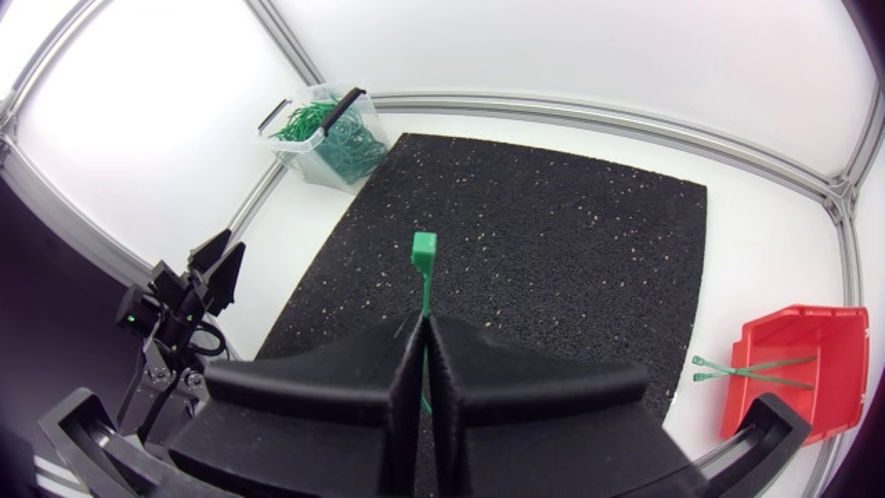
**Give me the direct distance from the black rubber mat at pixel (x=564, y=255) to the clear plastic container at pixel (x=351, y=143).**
My estimate is 16.9 inches.

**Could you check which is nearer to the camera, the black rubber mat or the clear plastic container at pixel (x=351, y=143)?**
The closer one is the black rubber mat.

